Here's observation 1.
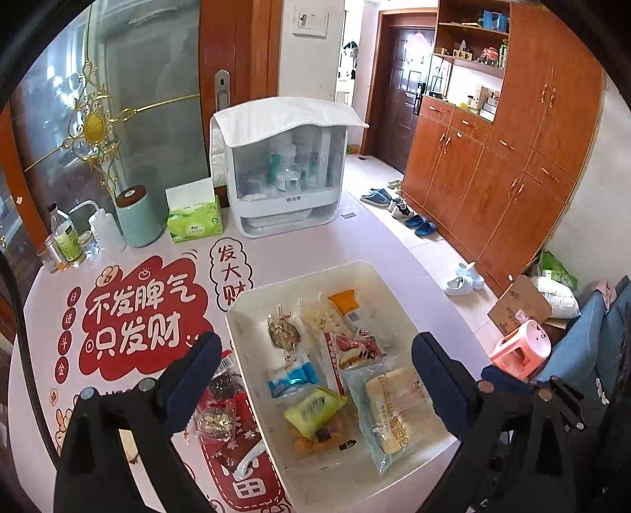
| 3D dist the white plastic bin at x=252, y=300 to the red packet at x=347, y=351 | 16.0 cm |
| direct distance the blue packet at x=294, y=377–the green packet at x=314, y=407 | 6.1 cm |
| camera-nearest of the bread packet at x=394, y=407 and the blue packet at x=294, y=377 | The bread packet |
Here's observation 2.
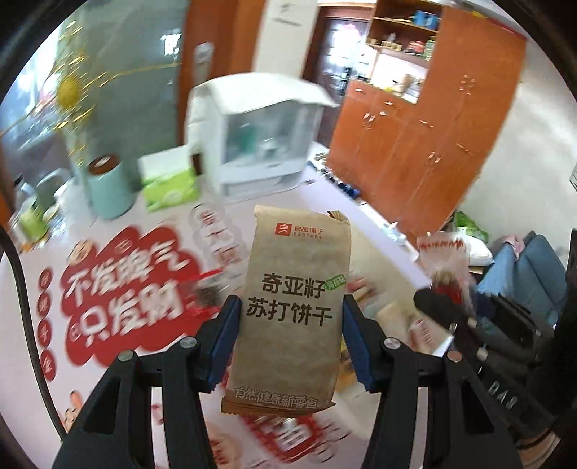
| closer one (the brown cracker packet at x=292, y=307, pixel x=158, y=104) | The brown cracker packet at x=292, y=307 |
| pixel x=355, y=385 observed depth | 26.8 cm |
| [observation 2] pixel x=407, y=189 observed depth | 162.9 cm |
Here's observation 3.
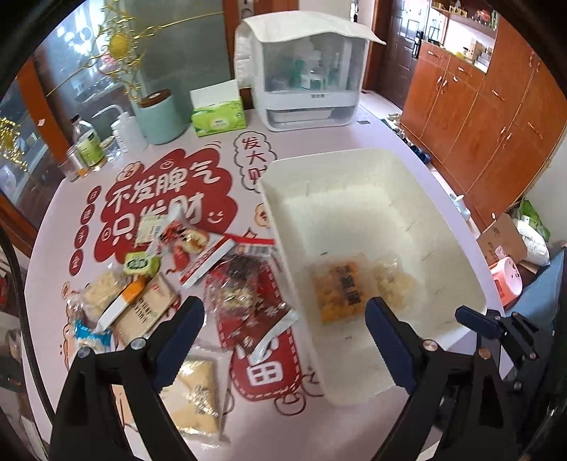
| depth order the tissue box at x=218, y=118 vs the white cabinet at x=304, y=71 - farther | The tissue box |
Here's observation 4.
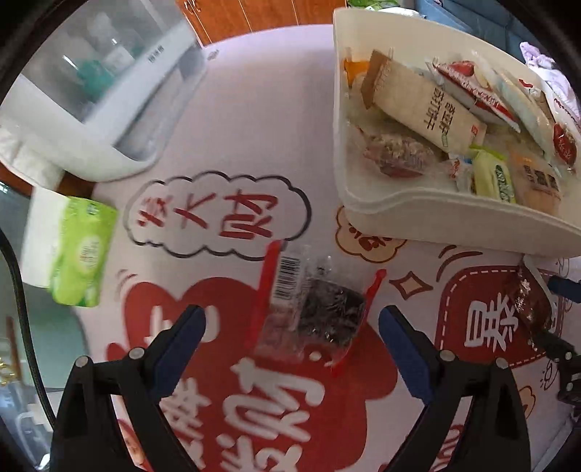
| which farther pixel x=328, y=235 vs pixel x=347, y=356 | Pixel x=328, y=235 |
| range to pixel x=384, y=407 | 12.6 cm |
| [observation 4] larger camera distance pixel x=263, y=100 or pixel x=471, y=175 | Pixel x=263, y=100 |
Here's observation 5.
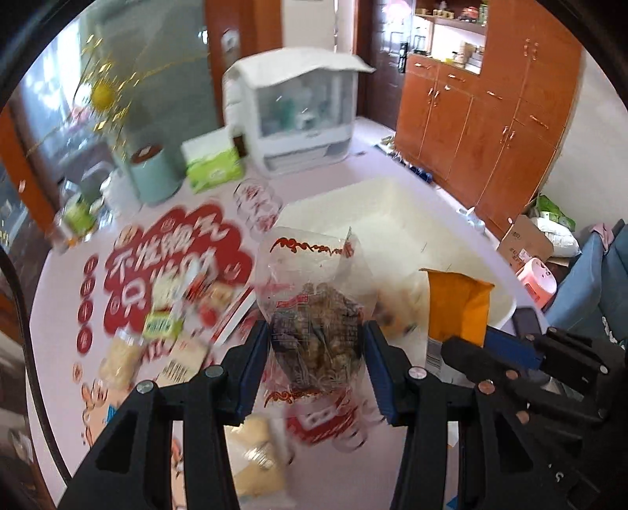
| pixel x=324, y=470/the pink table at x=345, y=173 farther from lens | The pink table at x=345, y=173 |
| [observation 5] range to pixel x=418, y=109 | 158.2 cm |
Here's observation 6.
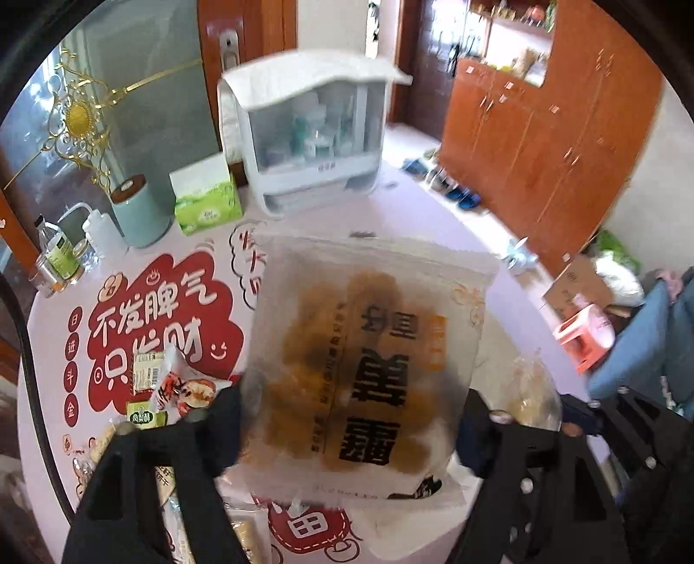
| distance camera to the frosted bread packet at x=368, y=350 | 8.6 cm |
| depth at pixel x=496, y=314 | 38.9 cm |
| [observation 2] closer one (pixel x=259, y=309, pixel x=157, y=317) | Pixel x=259, y=309 |
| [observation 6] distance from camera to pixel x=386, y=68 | 33.7 cm |
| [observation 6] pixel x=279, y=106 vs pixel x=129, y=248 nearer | Pixel x=279, y=106 |
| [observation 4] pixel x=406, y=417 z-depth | 11.8 cm |
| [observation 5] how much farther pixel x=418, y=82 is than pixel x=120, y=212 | 94.4 cm |
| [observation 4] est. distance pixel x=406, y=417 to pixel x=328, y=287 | 13.0 cm |
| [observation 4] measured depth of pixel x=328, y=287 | 15.7 cm |
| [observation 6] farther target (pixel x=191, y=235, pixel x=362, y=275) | Pixel x=191, y=235 |
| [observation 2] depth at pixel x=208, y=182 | 57.2 cm |
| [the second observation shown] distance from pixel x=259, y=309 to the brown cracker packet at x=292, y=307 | 1.7 cm |
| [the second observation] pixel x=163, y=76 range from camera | 35.6 cm |
